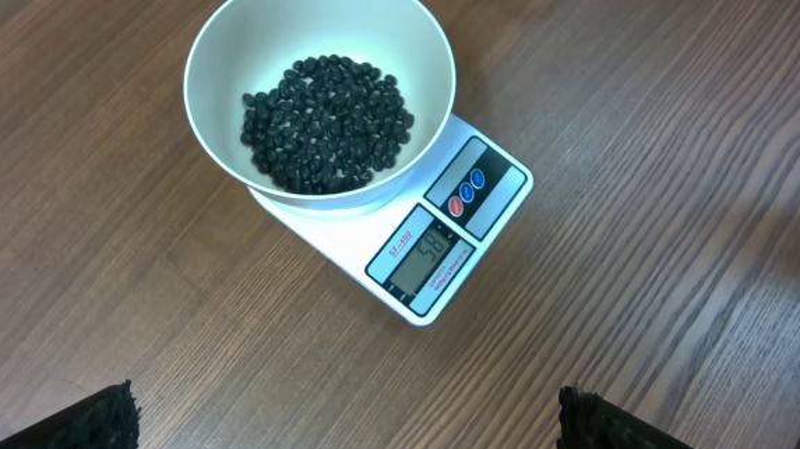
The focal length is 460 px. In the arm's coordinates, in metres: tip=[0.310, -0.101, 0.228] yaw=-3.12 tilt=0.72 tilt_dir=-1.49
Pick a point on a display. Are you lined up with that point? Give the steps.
Display: at (432, 248)
Going straight down, the gripper lands at: (372, 386)
Offset right in the image ≈ 0.043 m
Offset up in the image ≈ 0.099 m
Image right, in the arm's axes = (cos(yaw), sin(yaw)) = (cos(-3.12), sin(-3.12)) = (-1.000, -0.022)
Image up, in the arm's axes = (-sin(yaw), cos(yaw)) = (0.022, -1.000)
Move = offset right × image right + offset up × image up = 0.043 × (-1.000, -0.022) + 0.099 × (0.022, -1.000) = (-0.041, -0.100) m
Target = tip + move = (0.310, -0.101) + (-0.041, -0.100) = (0.269, -0.201) m
Length of the move = √((-0.041)² + (-0.100)²) = 0.108 m
Lined up (within 0.02 m)? 0.108 ≥ 0.02, so no
